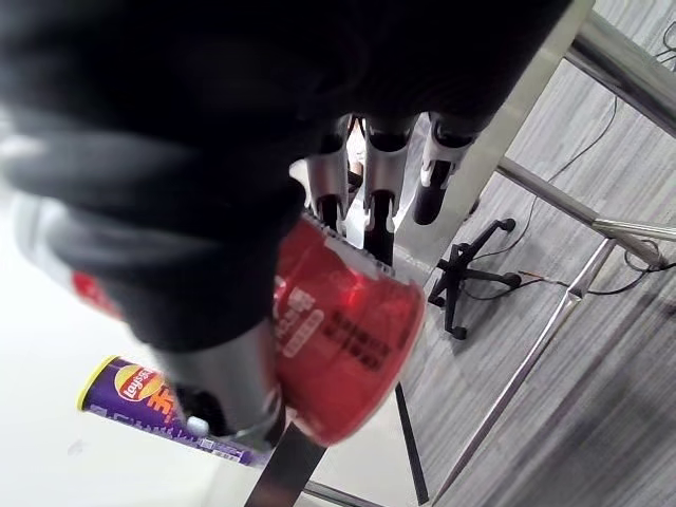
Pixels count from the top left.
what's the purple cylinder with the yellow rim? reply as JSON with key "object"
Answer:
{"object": "Lay's chip canister"}
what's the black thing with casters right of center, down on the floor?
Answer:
It's the wheeled base of an office chair.
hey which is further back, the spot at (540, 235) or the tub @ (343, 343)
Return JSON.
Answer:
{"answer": "spot at (540, 235)"}
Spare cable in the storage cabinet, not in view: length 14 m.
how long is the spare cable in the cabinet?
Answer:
The spare cable is 14 m long.
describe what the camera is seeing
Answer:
A black and silver robotic hand holds a red container over a white table, with a purple Lay's canister lying nearby and a grey wood-look floor with metal framing and a chair base on the right.
